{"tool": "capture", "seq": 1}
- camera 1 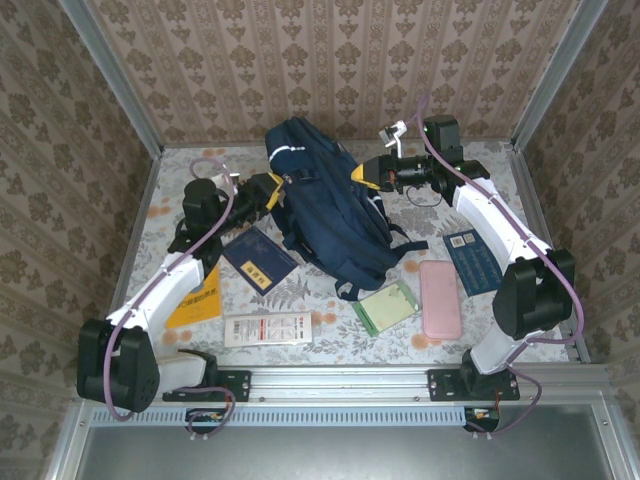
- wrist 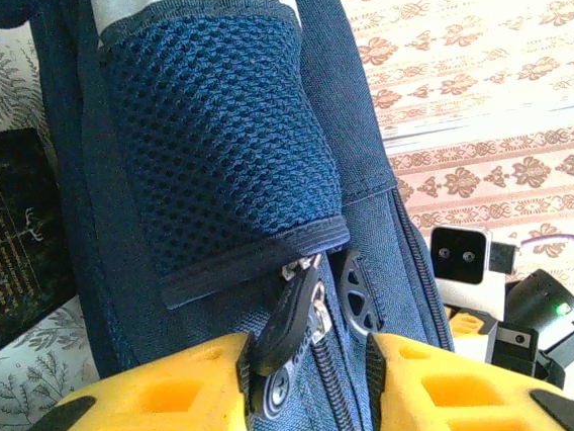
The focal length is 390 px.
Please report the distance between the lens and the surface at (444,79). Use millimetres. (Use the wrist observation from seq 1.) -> 684mm.
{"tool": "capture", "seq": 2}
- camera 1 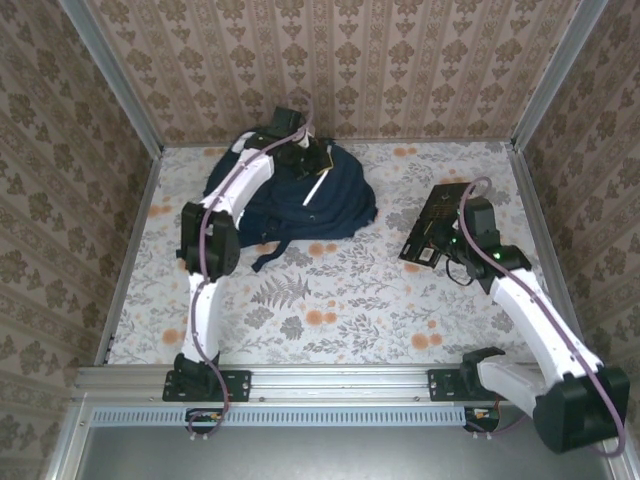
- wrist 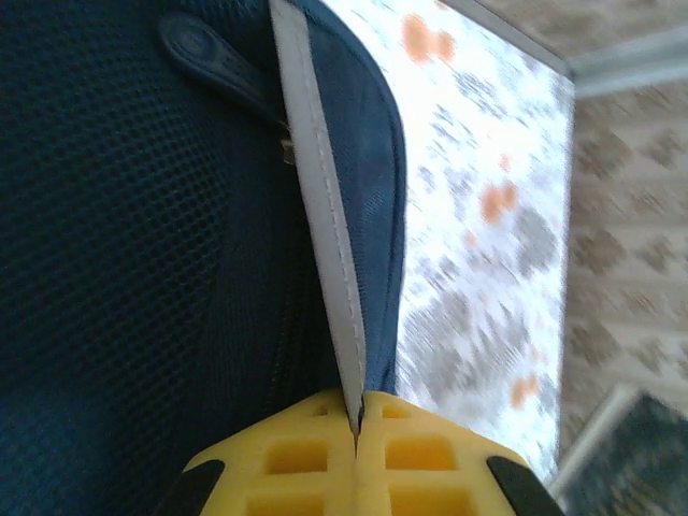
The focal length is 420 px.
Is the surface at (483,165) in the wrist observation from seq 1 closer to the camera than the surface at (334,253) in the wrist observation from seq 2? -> No.
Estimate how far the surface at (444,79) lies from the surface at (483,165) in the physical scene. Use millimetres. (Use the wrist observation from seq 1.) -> 228mm.
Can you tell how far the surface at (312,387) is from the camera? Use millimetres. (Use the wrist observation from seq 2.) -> 103mm.
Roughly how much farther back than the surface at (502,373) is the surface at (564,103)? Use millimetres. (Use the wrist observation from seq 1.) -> 699mm.
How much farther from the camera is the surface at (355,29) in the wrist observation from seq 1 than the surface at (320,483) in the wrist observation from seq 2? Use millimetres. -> 508mm.
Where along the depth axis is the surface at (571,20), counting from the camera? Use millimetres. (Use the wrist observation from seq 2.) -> 471mm.
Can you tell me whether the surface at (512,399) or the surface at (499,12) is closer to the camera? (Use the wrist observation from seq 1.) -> The surface at (512,399).
